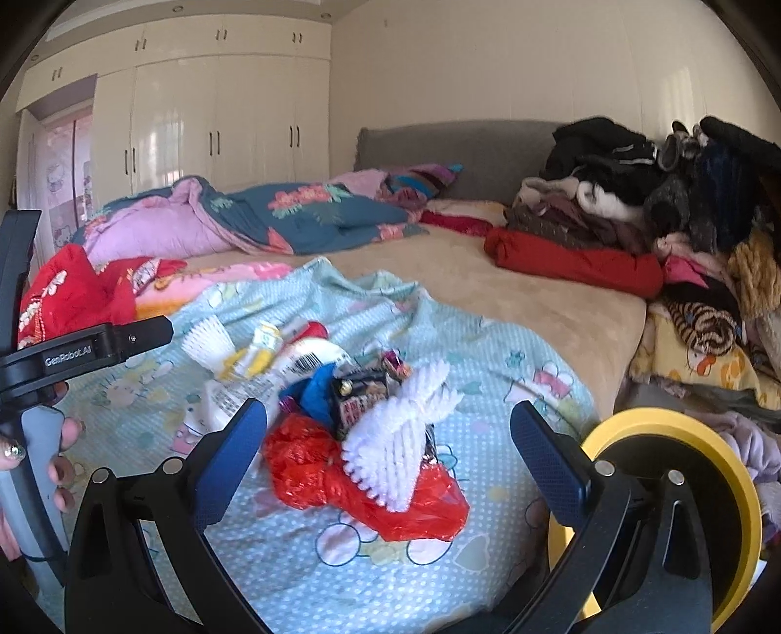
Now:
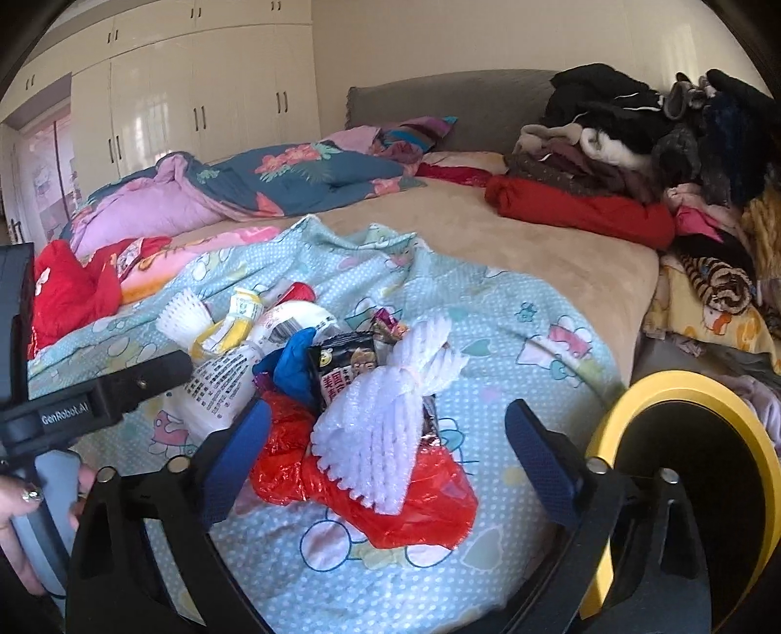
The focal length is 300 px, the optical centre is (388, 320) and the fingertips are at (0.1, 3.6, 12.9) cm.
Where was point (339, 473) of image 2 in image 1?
[362, 474]
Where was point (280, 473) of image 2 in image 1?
[306, 479]
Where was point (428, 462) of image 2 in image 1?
[428, 476]
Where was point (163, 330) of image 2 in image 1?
[188, 351]
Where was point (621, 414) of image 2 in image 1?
[592, 444]
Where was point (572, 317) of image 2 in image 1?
[556, 363]
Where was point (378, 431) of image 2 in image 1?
[390, 446]
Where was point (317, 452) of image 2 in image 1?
[345, 457]
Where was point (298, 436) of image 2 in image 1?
[321, 450]
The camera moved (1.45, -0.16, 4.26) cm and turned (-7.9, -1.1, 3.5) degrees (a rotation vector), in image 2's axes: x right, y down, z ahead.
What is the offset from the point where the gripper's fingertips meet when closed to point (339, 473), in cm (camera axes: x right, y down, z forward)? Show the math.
In image 1: (362, 474)
Lens distortion: large, but it mostly cancels out here
With the camera's turn undone = (362, 474) rotated by (7.9, 1.1, -3.5) degrees = (377, 426)
Parallax in y = 426 − 473 = -47 px
Pixels from centre = 426 − 320 = 106 px
Depth = (focal length × move down − pixels from centre × move ahead) ÷ parallax = (300 × (-0.16) − 106 × 4.26) ÷ (-47) = (-48 − 451.56) ÷ (-47) = -499.56 ÷ (-47) = 10.6 cm
Right of the camera ≈ -1.9 cm
Down from the camera ≈ 6.0 cm
From the fingertips = (right, down, depth) − fingertips = (-1.9, 6.0, 10.6) − (0.1, 3.6, 12.9) = (-2.0, 2.4, -2.3) cm
Between the fingers? maybe
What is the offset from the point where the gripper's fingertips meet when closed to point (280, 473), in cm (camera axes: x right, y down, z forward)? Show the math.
In image 1: (306, 479)
Lens distortion: too large to triangulate
Depth by eye ≈ 13.9 cm
Right of the camera ≈ -5.8 cm
Down from the camera ≈ 8.3 cm
From the fingertips = (right, down, depth) − fingertips = (-5.8, 8.3, 13.9) − (0.1, 3.6, 12.9) = (-5.9, 4.7, 1.0) cm
Between the fingers? no
